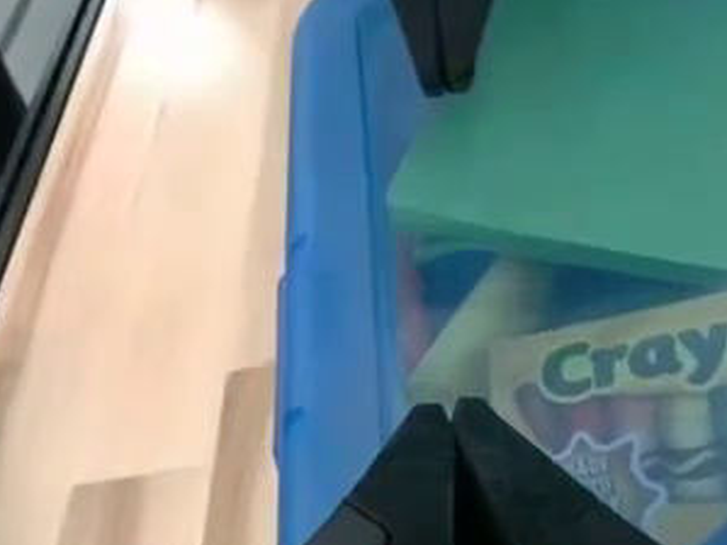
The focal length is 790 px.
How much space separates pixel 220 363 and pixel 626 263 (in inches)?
4.28

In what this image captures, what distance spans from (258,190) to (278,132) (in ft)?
0.09

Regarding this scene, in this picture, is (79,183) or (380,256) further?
(79,183)

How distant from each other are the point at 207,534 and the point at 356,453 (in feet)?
0.15

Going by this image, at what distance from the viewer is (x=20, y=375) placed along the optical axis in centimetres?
24.2

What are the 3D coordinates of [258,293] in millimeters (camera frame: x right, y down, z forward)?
(-30, 6, 226)

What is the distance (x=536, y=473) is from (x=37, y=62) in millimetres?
357

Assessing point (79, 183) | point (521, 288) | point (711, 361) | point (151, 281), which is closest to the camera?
point (711, 361)

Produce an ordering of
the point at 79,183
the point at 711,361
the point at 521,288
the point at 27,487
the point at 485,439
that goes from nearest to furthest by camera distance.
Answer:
the point at 485,439 < the point at 711,361 < the point at 521,288 < the point at 27,487 < the point at 79,183

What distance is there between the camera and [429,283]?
0.642 feet

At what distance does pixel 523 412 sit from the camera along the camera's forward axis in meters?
0.17

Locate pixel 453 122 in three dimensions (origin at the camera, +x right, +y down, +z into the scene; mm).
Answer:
(22, -36, 194)

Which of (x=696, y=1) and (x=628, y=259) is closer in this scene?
(x=628, y=259)

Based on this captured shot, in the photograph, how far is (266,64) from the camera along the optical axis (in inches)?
11.67

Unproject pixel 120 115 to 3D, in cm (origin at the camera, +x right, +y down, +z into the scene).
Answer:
(-9.6, -6.2, 31.3)

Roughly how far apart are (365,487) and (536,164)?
0.409ft

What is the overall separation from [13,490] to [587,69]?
18.8cm

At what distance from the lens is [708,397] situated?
0.16 metres

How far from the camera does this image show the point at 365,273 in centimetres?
19.7

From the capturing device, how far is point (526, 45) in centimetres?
20.3

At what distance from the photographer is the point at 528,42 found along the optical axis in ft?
0.67

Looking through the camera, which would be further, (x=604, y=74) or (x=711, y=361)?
(x=604, y=74)

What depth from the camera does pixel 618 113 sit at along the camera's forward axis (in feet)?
0.62
